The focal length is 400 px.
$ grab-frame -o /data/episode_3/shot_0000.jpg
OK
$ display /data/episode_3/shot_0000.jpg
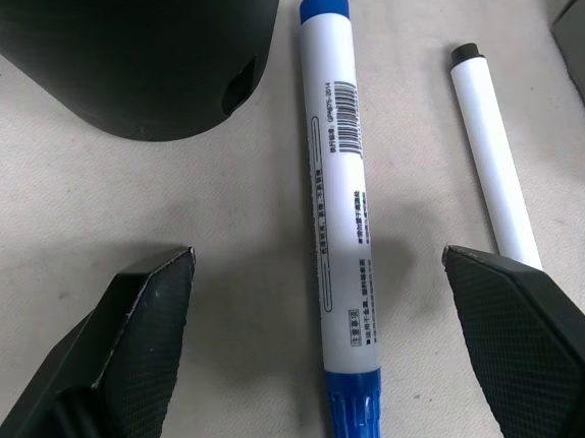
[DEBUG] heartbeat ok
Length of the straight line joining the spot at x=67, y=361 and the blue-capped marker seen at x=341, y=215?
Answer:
The real-world distance between the spot at x=67, y=361 and the blue-capped marker seen at x=341, y=215 is approximately 2.6 inches.
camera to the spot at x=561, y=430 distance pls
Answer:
From the viewpoint of this photo, the spot at x=561, y=430 is 2.4 inches away.
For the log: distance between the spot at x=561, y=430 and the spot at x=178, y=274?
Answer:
The distance from the spot at x=561, y=430 to the spot at x=178, y=274 is 2.9 inches.
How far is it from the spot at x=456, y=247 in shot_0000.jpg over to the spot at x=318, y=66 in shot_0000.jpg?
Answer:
The distance separating the spot at x=456, y=247 in shot_0000.jpg and the spot at x=318, y=66 in shot_0000.jpg is roughly 2.3 inches.
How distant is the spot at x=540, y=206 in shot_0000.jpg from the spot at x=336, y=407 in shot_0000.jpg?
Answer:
Between the spot at x=336, y=407 in shot_0000.jpg and the spot at x=540, y=206 in shot_0000.jpg, the distance is 3.3 inches.
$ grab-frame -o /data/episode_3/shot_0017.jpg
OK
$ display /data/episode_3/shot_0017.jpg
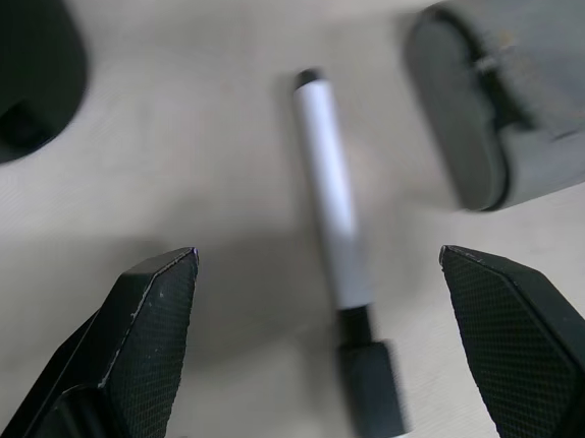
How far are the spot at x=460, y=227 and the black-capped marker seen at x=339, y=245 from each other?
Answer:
As the crow flies, the spot at x=460, y=227 to the black-capped marker seen at x=339, y=245 is 1.6 inches.
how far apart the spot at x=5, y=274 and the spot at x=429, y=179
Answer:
The straight-line distance between the spot at x=5, y=274 and the spot at x=429, y=179 is 4.8 inches.
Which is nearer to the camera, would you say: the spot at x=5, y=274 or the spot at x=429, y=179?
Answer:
Out of the spot at x=5, y=274 and the spot at x=429, y=179, closest to the camera is the spot at x=5, y=274.
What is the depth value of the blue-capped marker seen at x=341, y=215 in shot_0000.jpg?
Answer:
The estimated depth of the blue-capped marker seen at x=341, y=215 in shot_0000.jpg from the camera is 3.9 inches.
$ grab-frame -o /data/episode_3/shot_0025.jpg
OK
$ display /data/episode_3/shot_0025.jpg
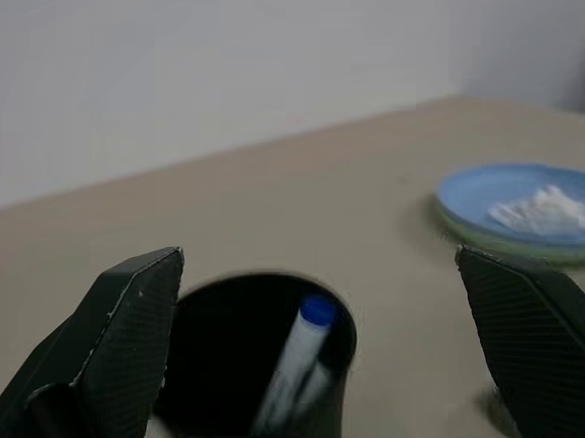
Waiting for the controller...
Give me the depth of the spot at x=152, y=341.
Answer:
The camera is separated from the spot at x=152, y=341 by 3.1 inches.
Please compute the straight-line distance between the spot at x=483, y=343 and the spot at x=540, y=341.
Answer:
The real-world distance between the spot at x=483, y=343 and the spot at x=540, y=341 is approximately 0.9 inches.
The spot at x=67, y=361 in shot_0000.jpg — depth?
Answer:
The spot at x=67, y=361 in shot_0000.jpg lies at roughly 2.3 inches from the camera.
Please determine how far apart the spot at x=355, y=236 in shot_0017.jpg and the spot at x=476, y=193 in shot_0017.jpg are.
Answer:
Going straight from the spot at x=355, y=236 in shot_0017.jpg to the spot at x=476, y=193 in shot_0017.jpg covers 1.5 inches.
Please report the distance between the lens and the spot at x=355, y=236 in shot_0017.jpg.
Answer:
Measured from the camera, the spot at x=355, y=236 in shot_0017.jpg is 4.5 inches away.
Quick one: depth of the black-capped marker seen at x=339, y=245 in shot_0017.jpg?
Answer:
In camera coordinates, the black-capped marker seen at x=339, y=245 in shot_0017.jpg has a depth of 4.4 inches.
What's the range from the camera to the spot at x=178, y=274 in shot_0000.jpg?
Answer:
Measured from the camera, the spot at x=178, y=274 in shot_0000.jpg is 3.5 inches away.
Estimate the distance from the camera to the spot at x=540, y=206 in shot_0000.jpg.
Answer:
The depth at the spot at x=540, y=206 in shot_0000.jpg is 4.8 inches.
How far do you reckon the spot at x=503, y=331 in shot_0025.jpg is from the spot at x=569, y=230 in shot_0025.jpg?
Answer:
Straight-line distance, the spot at x=503, y=331 in shot_0025.jpg to the spot at x=569, y=230 in shot_0025.jpg: 13.7 inches.
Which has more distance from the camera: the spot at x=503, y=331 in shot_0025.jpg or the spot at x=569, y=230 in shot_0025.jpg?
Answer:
Given the spot at x=569, y=230 in shot_0025.jpg and the spot at x=503, y=331 in shot_0025.jpg, the farther one from the lens is the spot at x=569, y=230 in shot_0025.jpg.
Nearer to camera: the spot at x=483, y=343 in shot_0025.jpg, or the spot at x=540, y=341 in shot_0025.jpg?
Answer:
Between the spot at x=483, y=343 in shot_0025.jpg and the spot at x=540, y=341 in shot_0025.jpg, the one that comes first in depth is the spot at x=540, y=341 in shot_0025.jpg.
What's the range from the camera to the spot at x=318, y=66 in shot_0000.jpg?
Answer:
In camera coordinates, the spot at x=318, y=66 in shot_0000.jpg has a depth of 4.3 inches.
